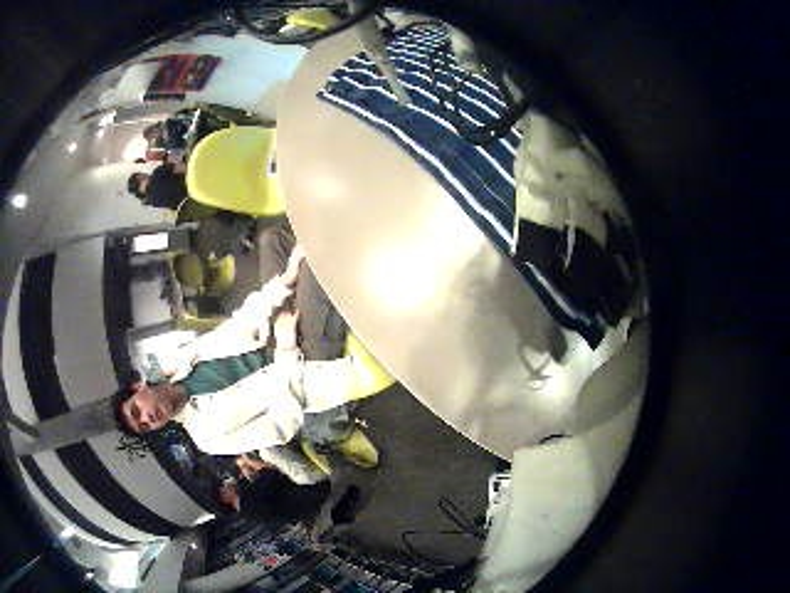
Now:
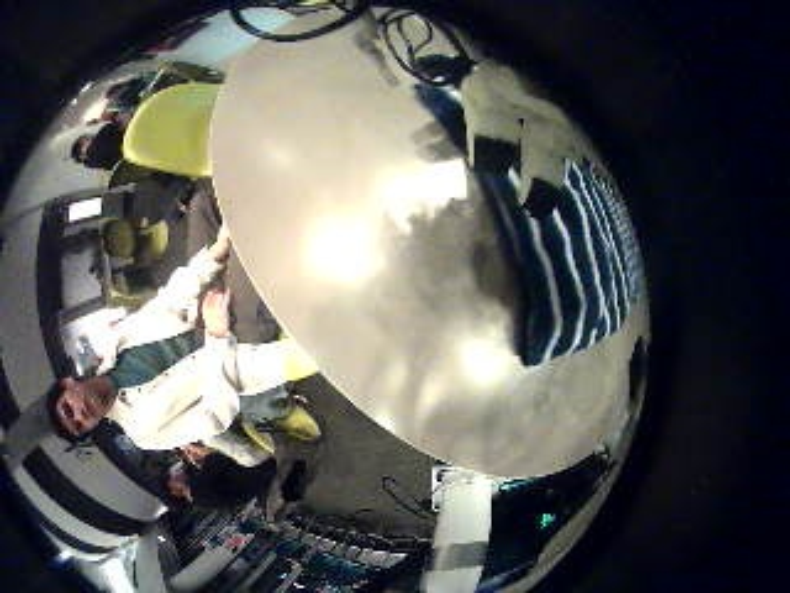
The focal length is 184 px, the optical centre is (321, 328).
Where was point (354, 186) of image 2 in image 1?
[407, 221]
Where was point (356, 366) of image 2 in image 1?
[421, 365]
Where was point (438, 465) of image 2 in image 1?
[496, 473]
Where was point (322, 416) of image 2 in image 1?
[381, 443]
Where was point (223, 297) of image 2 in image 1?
[292, 319]
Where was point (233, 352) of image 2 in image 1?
[301, 368]
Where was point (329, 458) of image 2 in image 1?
[384, 487]
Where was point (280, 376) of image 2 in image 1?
[343, 396]
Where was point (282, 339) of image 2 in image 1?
[347, 358]
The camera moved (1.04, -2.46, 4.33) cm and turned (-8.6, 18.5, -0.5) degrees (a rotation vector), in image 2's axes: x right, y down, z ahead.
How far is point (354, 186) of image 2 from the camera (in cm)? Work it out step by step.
Same point in image 1: (407, 221)
Lens distortion: too large to triangulate
Estimated depth ≈ 11.3 cm
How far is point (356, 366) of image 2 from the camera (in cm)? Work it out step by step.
Same point in image 1: (421, 365)
Lens distortion: too large to triangulate
Estimated depth ≈ 16.2 cm
